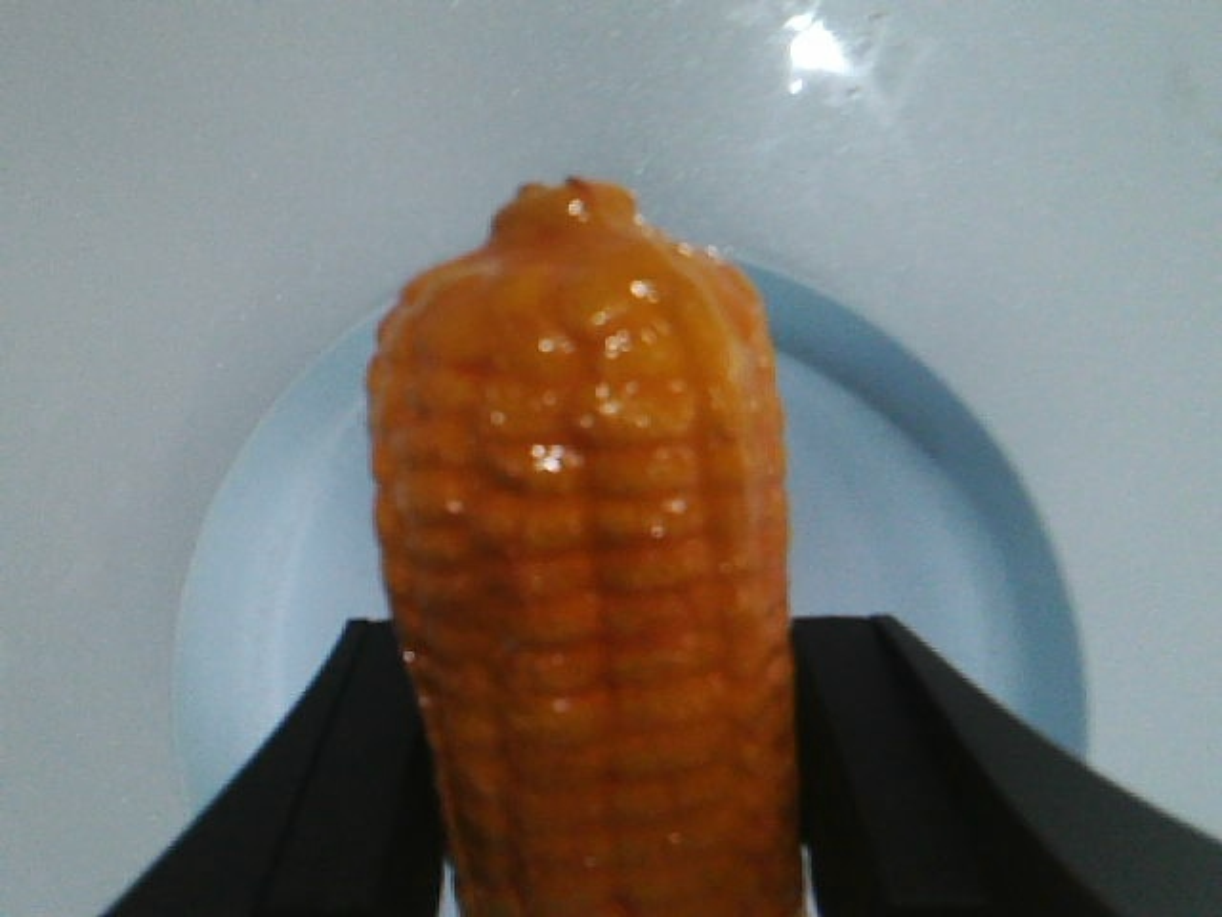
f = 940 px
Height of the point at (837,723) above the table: 116 mm
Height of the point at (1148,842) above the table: 137 mm
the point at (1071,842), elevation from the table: 137 mm
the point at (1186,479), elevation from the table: 0 mm
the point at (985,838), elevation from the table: 130 mm
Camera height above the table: 211 mm
